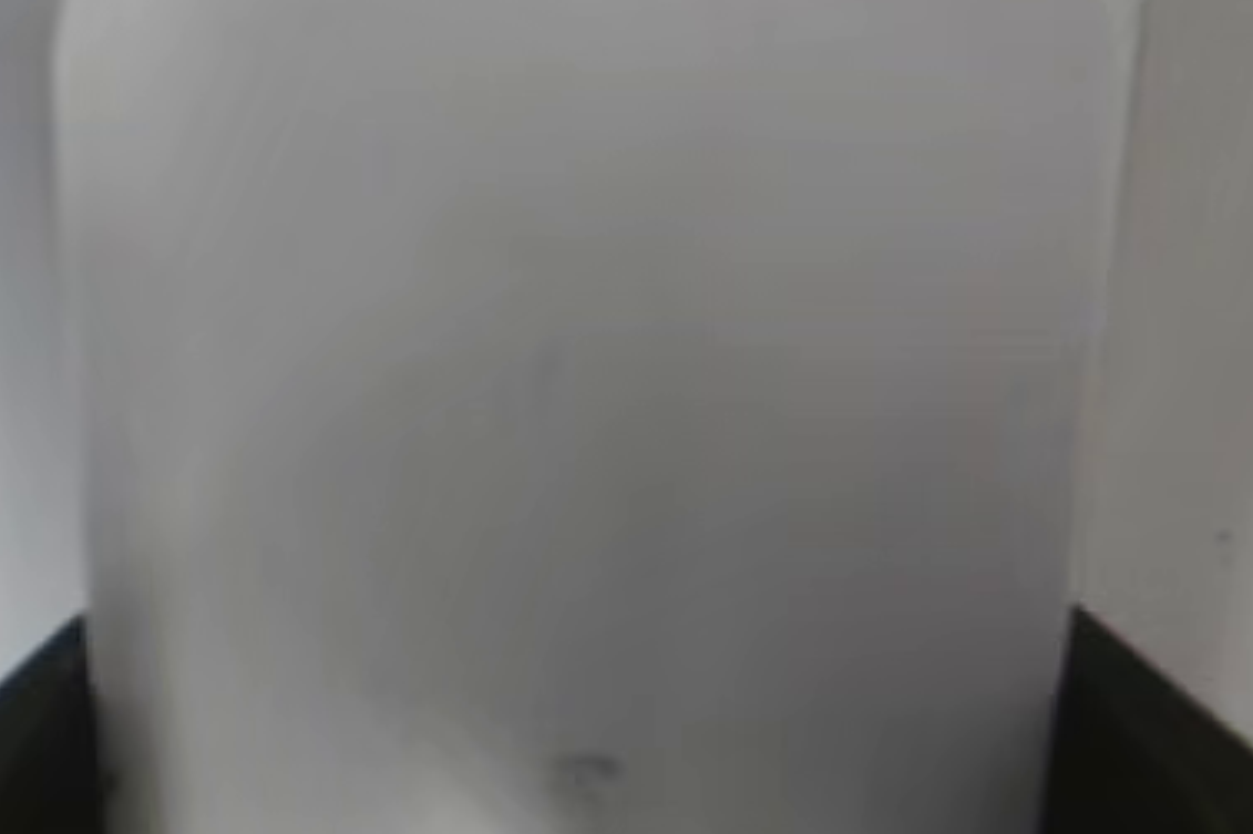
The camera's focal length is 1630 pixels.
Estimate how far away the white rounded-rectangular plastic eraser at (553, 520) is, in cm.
9.8
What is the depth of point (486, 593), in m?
0.098
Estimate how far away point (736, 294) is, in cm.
9.4
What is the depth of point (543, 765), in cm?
10.0
